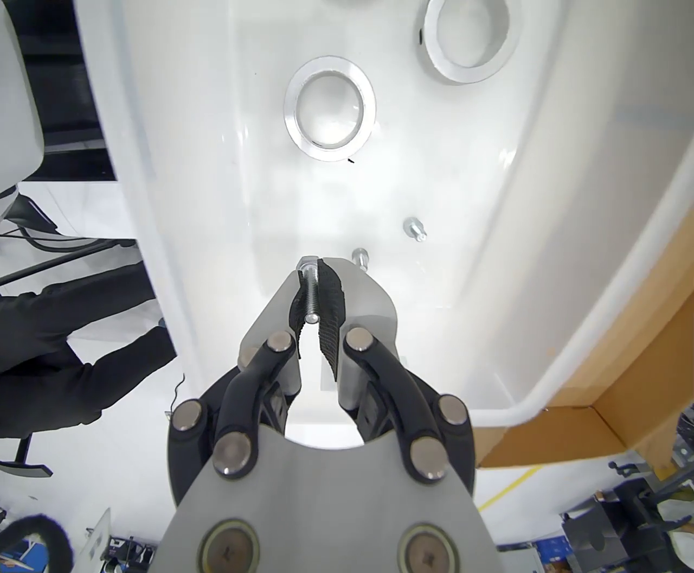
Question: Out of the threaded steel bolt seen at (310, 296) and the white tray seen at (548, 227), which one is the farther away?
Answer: The white tray sits farther back.

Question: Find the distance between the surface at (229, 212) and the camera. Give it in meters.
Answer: 0.182 m from the camera.

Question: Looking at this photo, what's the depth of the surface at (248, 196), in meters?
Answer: 0.176 m from the camera.

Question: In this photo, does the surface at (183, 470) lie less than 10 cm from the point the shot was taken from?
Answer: yes

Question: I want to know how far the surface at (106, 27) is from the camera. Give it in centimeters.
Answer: Maybe 6.2 cm.

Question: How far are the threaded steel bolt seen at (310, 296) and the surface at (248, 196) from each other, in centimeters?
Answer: Somewhere around 9.4 cm.

